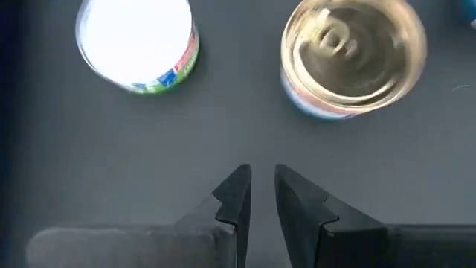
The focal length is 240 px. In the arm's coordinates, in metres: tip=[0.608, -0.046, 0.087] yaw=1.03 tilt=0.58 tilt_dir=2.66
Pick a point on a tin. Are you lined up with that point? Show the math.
Tin: at (354, 40)
Where the gripper would land: (257, 184)
Error right in the image ≈ 0.064 m
Error up in the image ≈ 0.090 m
Image right, in the arm's axes = (cos(yaw), sin(yaw)) = (cos(1.03), sin(1.03)) = (0.515, 0.857)
Image up, in the arm's axes = (-sin(yaw), cos(yaw)) = (-0.857, 0.515)
Move = error right × image right + error up × image up = 0.064 × (0.515, 0.857) + 0.090 × (-0.857, 0.515) = (-0.044, 0.101) m
New position = tip + move = (0.608, -0.046) + (-0.044, 0.101) = (0.564, 0.055) m
Length of the move = √((-0.044)² + 0.101²) = 0.110 m
Lined up (within 0.02 m)? 0.110 ≥ 0.02, so no
